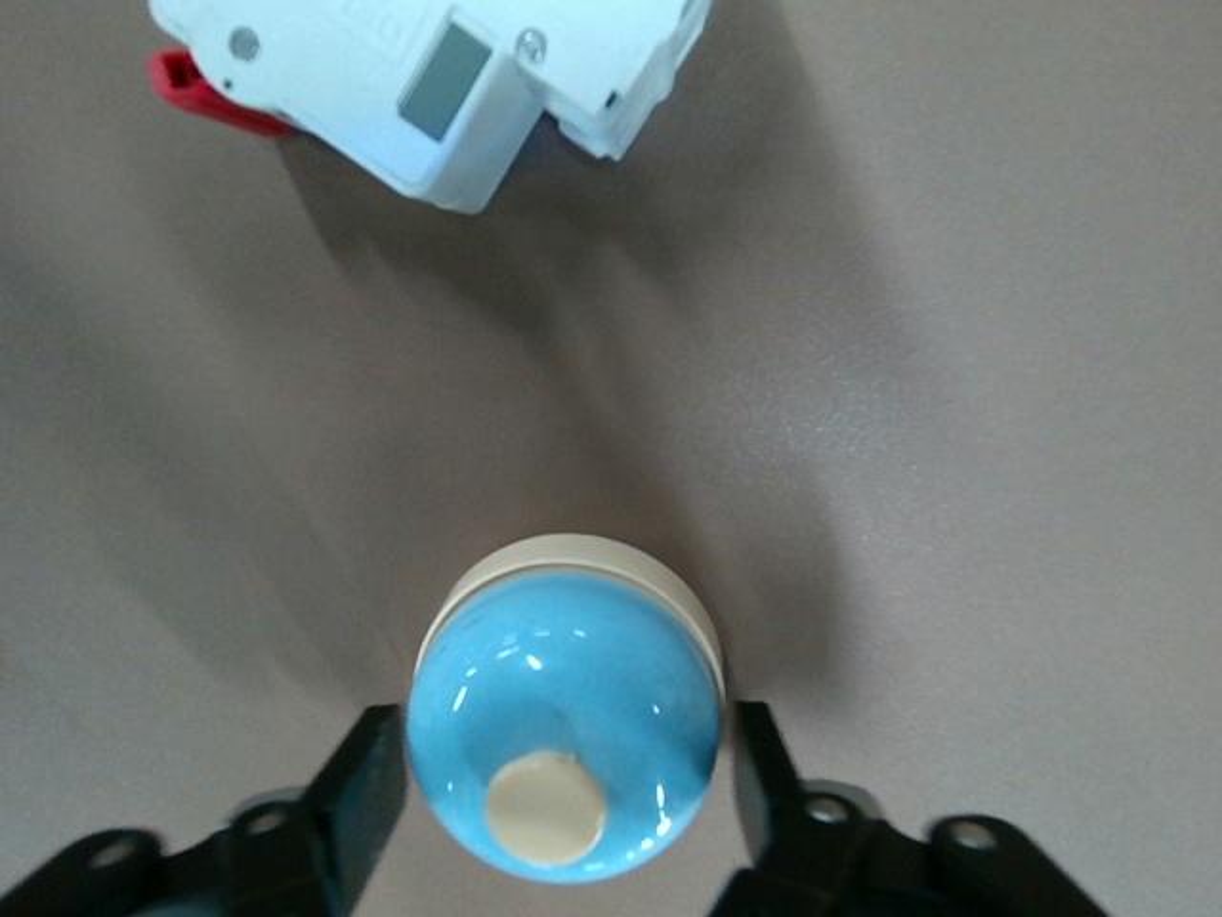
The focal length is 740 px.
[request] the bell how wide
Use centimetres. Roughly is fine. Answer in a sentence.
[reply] My estimate is 6 cm.
